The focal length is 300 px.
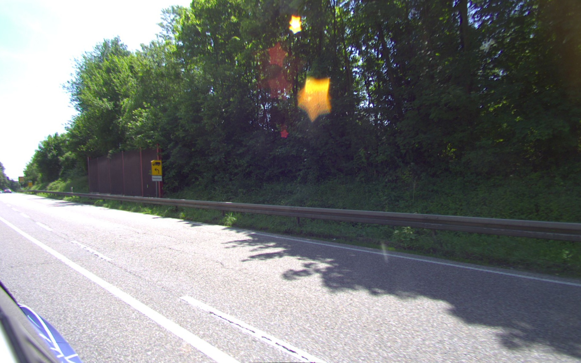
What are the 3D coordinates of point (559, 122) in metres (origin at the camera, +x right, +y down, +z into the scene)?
(7.15, -1.46, 7.89)

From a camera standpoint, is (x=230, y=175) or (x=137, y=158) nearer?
(x=230, y=175)

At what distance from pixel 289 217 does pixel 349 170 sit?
182 inches

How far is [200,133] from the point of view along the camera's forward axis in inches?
778

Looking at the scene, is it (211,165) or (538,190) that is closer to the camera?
(538,190)

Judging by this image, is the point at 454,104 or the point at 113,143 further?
the point at 113,143

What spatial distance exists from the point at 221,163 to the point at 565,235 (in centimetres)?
1611

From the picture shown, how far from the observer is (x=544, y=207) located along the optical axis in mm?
7706

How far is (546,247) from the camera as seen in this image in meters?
5.86

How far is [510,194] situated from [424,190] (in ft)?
8.50

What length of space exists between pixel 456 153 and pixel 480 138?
1.76 meters

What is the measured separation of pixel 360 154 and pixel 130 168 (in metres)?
18.9

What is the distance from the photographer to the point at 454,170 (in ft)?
35.1

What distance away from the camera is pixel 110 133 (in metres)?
30.1

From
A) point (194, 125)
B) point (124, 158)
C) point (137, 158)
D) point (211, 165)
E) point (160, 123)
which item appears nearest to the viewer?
point (194, 125)

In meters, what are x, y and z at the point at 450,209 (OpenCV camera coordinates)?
(4.86, 0.83, 8.92)

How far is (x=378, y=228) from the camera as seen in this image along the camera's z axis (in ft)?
29.6

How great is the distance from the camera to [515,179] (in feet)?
29.7

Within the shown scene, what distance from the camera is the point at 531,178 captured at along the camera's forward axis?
8.88 m

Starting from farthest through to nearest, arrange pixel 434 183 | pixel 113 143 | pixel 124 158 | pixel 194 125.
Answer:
1. pixel 113 143
2. pixel 124 158
3. pixel 194 125
4. pixel 434 183

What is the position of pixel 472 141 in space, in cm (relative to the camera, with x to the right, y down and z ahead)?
(630, -127, 1017)

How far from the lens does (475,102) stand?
9.79m

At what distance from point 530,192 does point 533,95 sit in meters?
2.88
